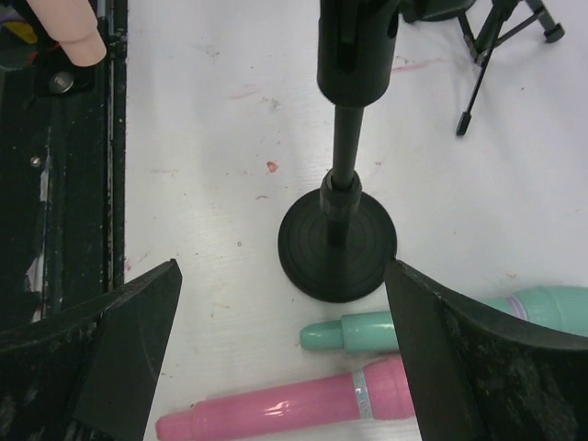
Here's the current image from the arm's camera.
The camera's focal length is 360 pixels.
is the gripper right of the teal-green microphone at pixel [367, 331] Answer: no
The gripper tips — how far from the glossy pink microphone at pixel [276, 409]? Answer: 0.178 m
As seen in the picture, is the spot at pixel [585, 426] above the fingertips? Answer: no
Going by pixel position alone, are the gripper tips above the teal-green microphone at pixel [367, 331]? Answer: yes
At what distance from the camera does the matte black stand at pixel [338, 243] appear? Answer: 0.320 m
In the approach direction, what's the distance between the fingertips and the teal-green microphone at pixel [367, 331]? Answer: 0.038 m
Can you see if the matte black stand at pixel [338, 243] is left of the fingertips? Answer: no
